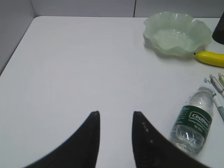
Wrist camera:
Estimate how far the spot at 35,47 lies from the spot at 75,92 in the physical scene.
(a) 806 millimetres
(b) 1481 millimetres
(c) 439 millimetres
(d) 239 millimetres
(d) 239 millimetres

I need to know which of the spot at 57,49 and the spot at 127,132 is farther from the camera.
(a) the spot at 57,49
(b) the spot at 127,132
(a) the spot at 57,49

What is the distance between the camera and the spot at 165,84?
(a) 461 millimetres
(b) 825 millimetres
(a) 461 millimetres

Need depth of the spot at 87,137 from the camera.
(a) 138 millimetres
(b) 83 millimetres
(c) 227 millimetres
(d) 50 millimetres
(b) 83 millimetres

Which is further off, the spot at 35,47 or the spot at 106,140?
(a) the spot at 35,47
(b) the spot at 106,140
(a) the spot at 35,47

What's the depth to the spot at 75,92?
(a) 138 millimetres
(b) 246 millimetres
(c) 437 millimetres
(c) 437 millimetres

